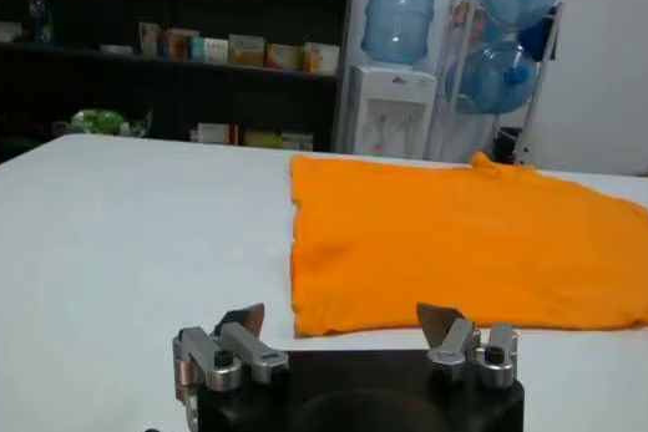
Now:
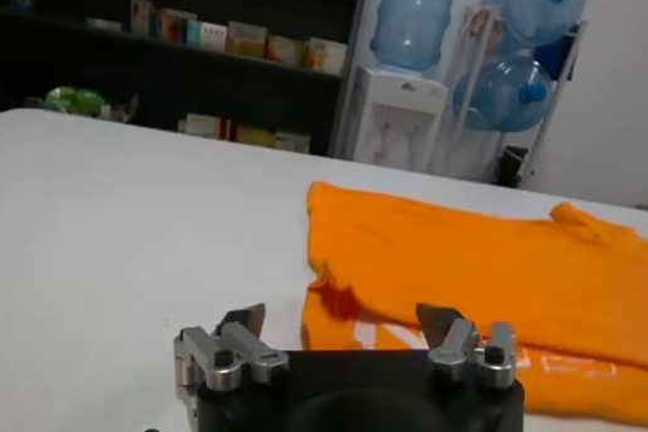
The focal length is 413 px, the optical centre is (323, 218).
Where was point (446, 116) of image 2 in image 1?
[439, 104]
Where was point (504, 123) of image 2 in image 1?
[491, 106]
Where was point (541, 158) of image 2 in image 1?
[533, 135]
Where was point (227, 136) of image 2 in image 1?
[236, 141]
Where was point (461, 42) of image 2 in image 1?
[447, 34]
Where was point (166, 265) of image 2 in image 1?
[199, 237]
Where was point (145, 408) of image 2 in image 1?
[197, 313]
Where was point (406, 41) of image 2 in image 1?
[394, 38]
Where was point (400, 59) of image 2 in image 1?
[390, 55]
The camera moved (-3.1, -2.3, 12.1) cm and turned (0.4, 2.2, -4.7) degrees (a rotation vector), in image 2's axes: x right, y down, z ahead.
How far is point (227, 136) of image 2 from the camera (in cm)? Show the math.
Match in image 1: (236, 141)
Lens distortion: small
With the camera's turn undone = (236, 141) rotated by (-0.4, -2.2, 4.7) degrees = (226, 136)
Shift in x = 226 - 227 = -1 px, too small to triangulate
Estimated depth ≈ 170.3 cm
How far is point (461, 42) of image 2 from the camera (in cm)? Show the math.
Match in image 1: (447, 34)
Lens distortion: small
With the camera's turn undone = (447, 34) rotated by (-0.4, -2.2, 4.7) degrees = (444, 49)
Shift in x = 444 - 461 = -17 px
Pixels from centre = 444 - 323 = 121 px
Depth = (focal length × move right - pixels from centre × move ahead) / shift = (413 × (-3.1) - 121 × 12.1) / (-17) = (-1280.3 - 1464.1) / (-17) = -2744.4 / (-17) = 161.4 cm
